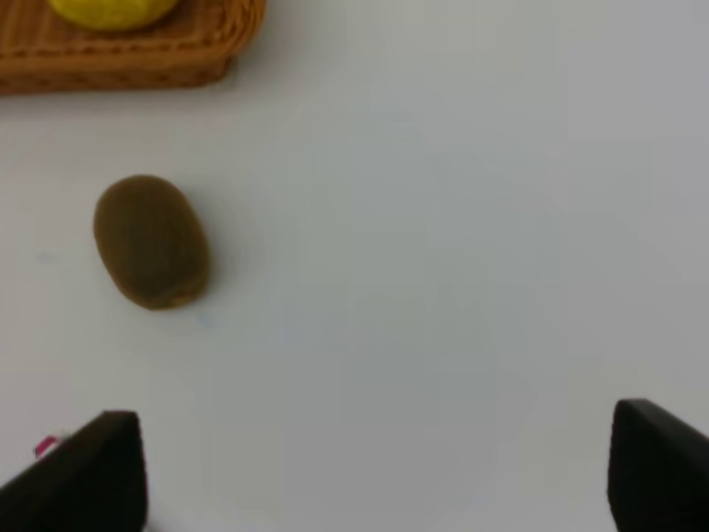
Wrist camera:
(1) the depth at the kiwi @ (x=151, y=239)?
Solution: The kiwi @ (x=151, y=239) sits about 34.4 cm away.
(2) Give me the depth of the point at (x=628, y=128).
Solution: Approximately 42.5 cm.
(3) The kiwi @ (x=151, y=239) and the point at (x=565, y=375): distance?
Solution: approx 22.9 cm
